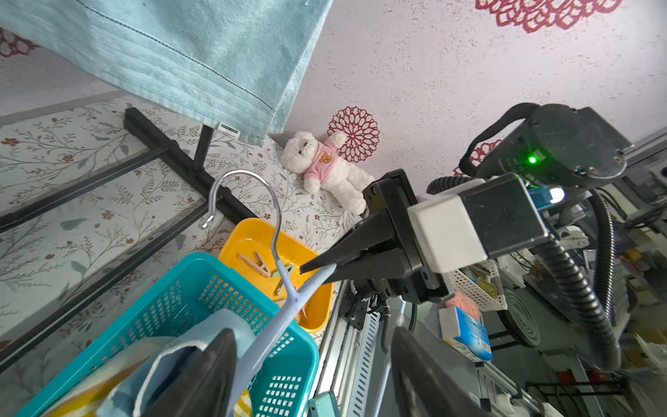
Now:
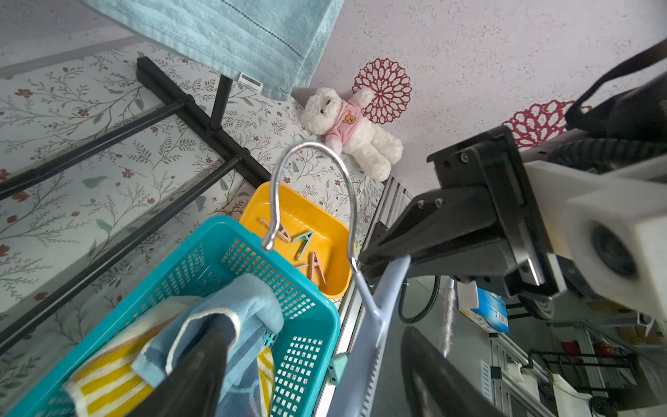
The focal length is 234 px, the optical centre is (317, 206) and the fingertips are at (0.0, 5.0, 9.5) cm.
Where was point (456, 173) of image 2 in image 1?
[375, 202]
